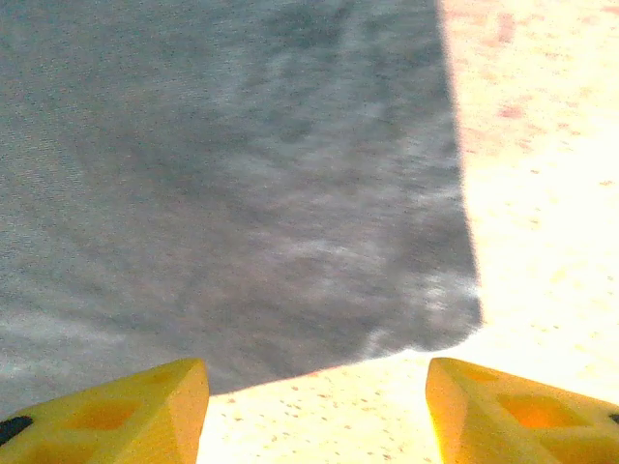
point x=483, y=397 observed depth: 6.9 cm.
distance from point x=416, y=441 to point x=506, y=414: 13.5 cm.
point x=525, y=318 or point x=416, y=441 farther away: Point x=416, y=441.
point x=506, y=414 depth estimate: 6.3 cm.
point x=260, y=137 depth: 12.8 cm.
depth order point x=213, y=24 vs point x=495, y=276 - farther: Point x=495, y=276.
distance point x=495, y=276 to point x=260, y=137: 10.3 cm.
measured distance point x=213, y=24 to point x=525, y=318: 15.8 cm.
